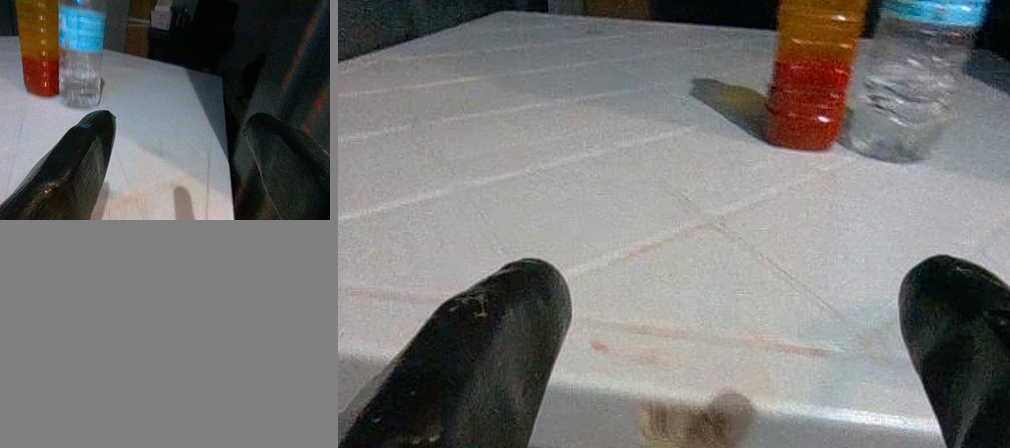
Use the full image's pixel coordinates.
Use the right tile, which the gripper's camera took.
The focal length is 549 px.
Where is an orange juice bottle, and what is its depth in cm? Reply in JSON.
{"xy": [817, 43], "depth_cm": 34.2}
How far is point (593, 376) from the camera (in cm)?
18.0
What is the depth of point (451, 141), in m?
0.347
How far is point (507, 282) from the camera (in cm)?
8.6
